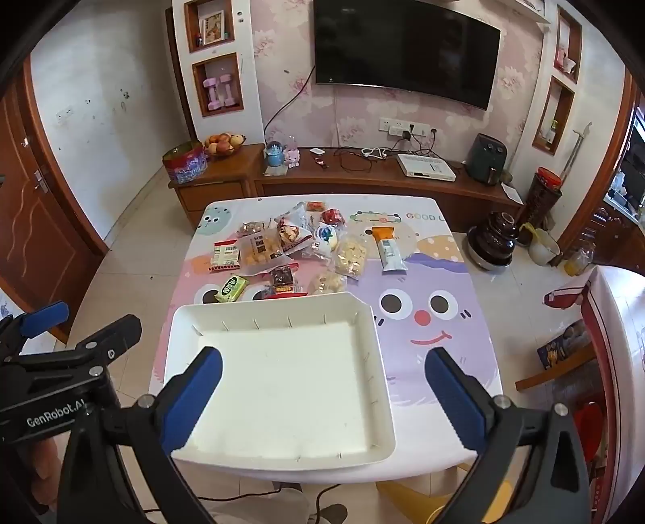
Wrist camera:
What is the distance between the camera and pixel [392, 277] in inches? 19.3
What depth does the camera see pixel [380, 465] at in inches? 11.3
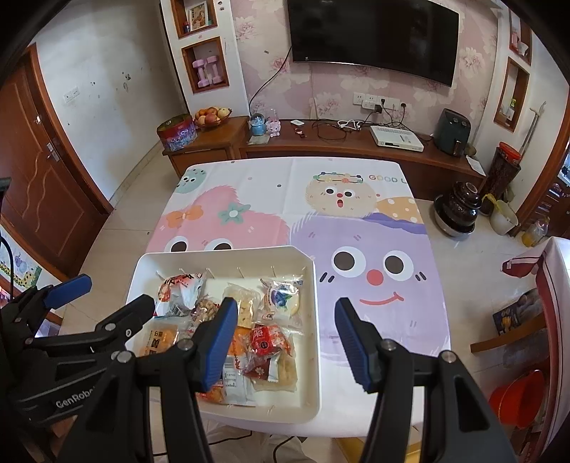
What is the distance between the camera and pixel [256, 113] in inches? 48.7
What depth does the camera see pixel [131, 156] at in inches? 72.1
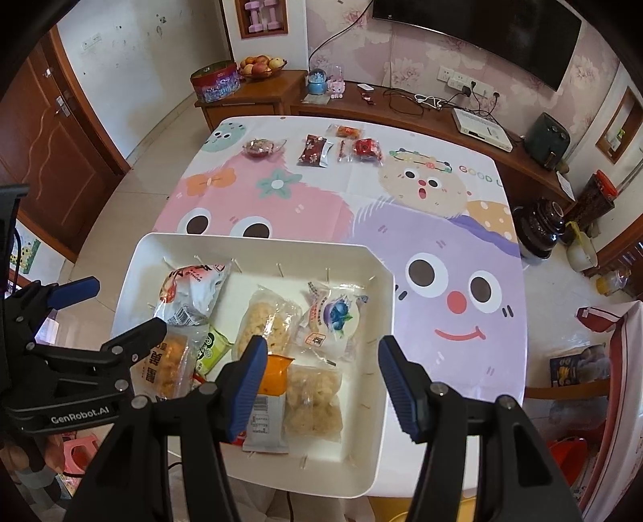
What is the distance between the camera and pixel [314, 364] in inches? 11.1
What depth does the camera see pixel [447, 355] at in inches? 11.0
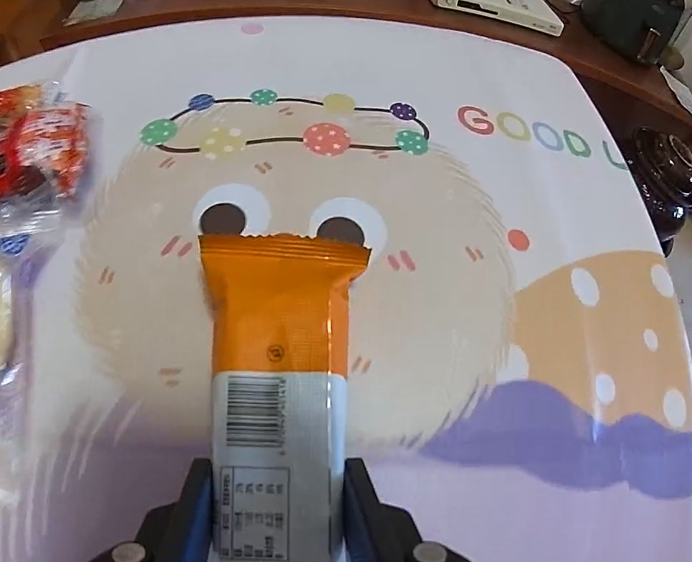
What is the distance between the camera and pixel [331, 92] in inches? 8.0
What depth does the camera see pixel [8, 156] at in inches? 5.3
